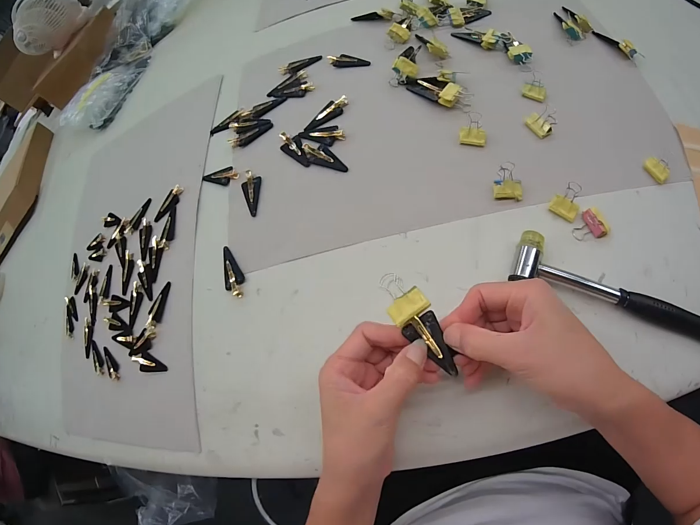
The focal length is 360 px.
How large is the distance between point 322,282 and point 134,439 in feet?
1.04

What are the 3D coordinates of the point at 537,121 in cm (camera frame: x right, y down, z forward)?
(19.0, -15.3, 31.8)

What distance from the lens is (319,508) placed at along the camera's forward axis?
0.757 ft

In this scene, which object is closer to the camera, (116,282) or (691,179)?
(691,179)

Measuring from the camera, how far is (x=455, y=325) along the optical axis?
0.23 metres

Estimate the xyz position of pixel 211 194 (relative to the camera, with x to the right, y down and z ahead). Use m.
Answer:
(-0.176, -0.088, 0.427)

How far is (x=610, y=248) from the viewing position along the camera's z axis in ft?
0.87

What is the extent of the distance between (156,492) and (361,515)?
422 mm

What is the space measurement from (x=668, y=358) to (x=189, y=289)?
506 mm

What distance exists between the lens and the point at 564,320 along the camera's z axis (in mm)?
197

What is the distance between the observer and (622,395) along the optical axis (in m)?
0.17

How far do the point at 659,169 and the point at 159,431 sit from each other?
0.63 m

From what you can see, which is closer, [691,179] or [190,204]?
[691,179]

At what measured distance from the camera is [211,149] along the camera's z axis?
0.46 meters

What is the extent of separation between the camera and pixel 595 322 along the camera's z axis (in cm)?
25.1

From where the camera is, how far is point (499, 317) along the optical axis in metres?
0.25

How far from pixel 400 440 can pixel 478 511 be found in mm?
148

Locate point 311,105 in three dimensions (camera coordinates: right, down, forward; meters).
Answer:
(-0.052, -0.197, 0.420)

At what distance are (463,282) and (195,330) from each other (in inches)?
11.36

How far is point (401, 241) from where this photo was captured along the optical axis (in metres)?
0.33

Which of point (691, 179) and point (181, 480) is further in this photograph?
point (181, 480)
